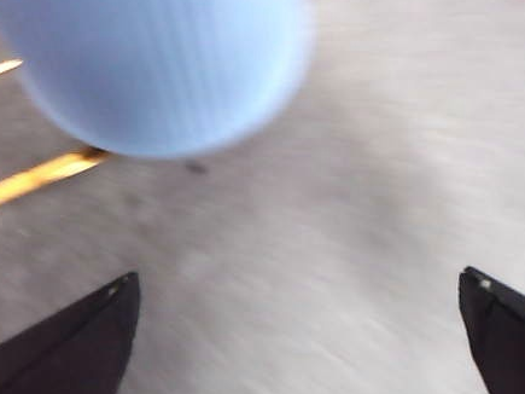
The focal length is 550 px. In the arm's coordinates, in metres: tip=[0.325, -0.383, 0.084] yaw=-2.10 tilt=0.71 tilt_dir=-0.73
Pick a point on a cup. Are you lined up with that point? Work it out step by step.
Cup: at (149, 21)
Spot straight below the gripper: (269, 313)
Error right in the image ≈ -0.036 m
Error up in the image ≈ 0.048 m
Image right, in the arm's axes = (cos(yaw), sin(yaw)) = (cos(-2.10), sin(-2.10)) = (-0.505, -0.863)
Image up, in the arm's axes = (-sin(yaw), cos(yaw)) = (0.863, -0.505)
Move = error right * image right + error up * image up = -0.036 * (-0.505, -0.863) + 0.048 * (0.863, -0.505) = (0.060, 0.007) m
Goal = tip + move = (0.325, -0.383) + (0.060, 0.007) = (0.385, -0.376) m
Distance to move = sqrt(0.060^2 + 0.007^2) = 0.060 m
Lined up (within 0.02 m)? 0.060 >= 0.02, so no
